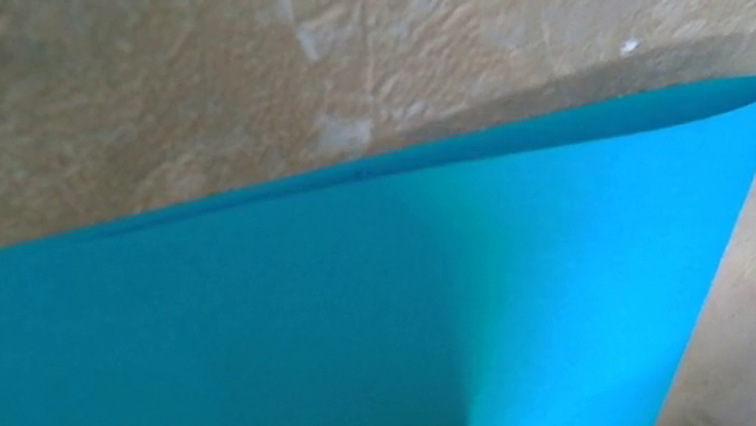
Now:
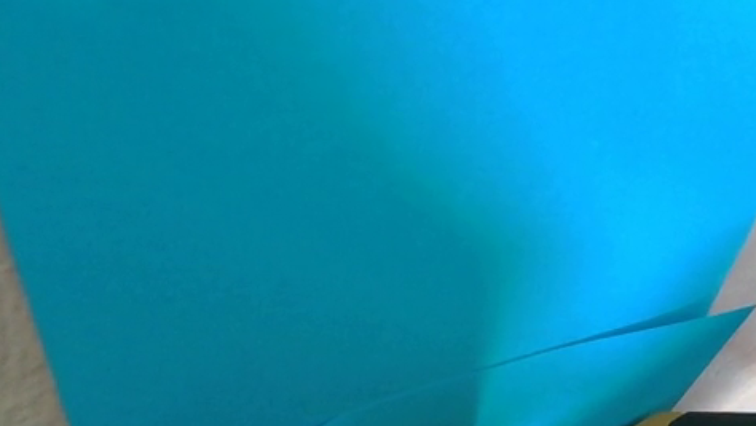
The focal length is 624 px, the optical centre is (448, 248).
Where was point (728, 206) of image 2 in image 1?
out of view
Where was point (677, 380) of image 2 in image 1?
out of view
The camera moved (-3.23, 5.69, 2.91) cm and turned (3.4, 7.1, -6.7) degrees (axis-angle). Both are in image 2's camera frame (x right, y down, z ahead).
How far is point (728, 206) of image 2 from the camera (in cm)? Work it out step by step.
In image 1: out of view, so can't triangulate
Depth ≈ 9.7 cm
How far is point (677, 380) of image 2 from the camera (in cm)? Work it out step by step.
In image 1: out of view, so can't triangulate
Depth ≈ 12.4 cm
